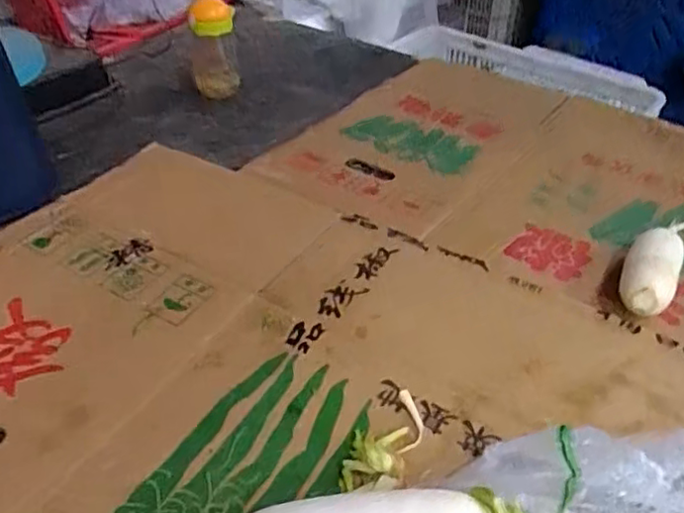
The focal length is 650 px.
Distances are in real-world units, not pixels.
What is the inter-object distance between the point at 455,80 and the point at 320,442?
695 millimetres

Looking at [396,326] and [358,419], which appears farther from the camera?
[396,326]

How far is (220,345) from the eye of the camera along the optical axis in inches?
26.49

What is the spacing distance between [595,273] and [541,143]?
29.4 cm

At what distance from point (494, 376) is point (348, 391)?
0.141m

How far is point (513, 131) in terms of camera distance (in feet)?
3.220

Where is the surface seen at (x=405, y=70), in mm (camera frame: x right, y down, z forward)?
(112, -327, 1136)

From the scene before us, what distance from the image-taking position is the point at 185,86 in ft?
4.045

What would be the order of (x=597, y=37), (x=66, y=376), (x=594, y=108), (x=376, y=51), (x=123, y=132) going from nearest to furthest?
(x=66, y=376), (x=594, y=108), (x=123, y=132), (x=376, y=51), (x=597, y=37)

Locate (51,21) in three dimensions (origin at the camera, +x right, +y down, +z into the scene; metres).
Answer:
(-0.643, -0.523, 1.476)

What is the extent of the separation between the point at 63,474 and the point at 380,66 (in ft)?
2.972

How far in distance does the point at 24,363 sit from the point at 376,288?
1.210 ft

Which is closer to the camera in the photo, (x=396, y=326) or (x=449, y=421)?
(x=449, y=421)

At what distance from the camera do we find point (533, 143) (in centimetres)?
95.0

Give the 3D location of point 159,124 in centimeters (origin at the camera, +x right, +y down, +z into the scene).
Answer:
(-30.9, -22.5, 111.9)

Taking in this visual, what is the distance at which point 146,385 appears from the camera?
25.09 inches

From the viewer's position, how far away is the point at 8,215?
856 millimetres

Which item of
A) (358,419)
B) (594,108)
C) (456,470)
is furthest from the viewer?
(594,108)

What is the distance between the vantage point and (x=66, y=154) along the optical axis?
3.409 feet

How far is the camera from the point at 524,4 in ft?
6.906

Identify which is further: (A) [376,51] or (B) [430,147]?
(A) [376,51]

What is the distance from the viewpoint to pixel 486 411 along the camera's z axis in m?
0.595

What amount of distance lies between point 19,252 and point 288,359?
14.81 inches
